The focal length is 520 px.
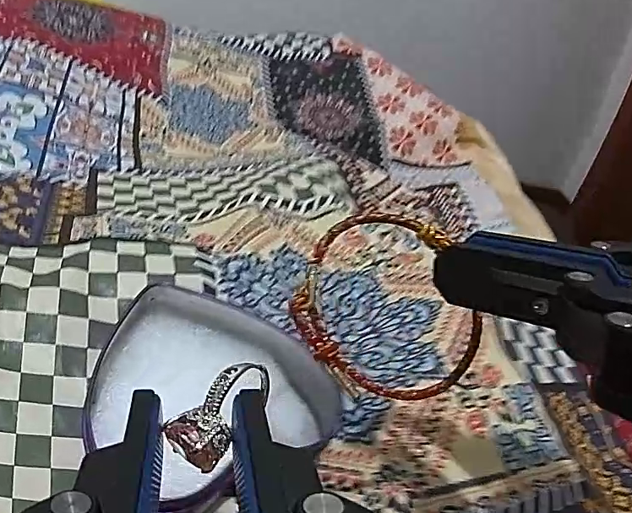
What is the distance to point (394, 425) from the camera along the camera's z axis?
219mm

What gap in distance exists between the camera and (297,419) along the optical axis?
0.197 meters

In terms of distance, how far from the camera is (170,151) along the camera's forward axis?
1.578 ft

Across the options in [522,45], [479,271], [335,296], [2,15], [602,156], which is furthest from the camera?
[602,156]

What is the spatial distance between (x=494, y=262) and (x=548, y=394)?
0.197 metres

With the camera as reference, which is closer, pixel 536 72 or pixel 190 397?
pixel 190 397

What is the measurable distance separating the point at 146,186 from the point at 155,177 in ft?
0.080

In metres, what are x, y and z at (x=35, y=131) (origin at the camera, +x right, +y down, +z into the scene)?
(-0.241, -0.115, 0.400)

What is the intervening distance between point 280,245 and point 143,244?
0.279 feet

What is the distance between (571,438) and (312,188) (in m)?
0.252

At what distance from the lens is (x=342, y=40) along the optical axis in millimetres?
742

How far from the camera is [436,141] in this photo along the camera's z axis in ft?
2.251

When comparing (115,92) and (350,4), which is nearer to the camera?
(115,92)

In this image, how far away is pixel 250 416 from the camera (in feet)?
0.358

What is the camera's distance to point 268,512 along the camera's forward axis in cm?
8.0

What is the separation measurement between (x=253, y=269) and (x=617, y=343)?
0.216 m

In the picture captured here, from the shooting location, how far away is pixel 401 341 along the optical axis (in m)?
0.273

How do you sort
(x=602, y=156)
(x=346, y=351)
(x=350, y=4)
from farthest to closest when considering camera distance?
(x=602, y=156), (x=350, y=4), (x=346, y=351)

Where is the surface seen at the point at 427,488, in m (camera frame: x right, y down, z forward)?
(0.048, 0.090, 0.190)

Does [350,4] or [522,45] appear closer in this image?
[350,4]

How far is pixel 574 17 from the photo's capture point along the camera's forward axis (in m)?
1.623

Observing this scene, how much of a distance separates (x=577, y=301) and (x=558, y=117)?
2122 mm

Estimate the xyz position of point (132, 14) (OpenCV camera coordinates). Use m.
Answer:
(-0.232, -0.331, 0.616)
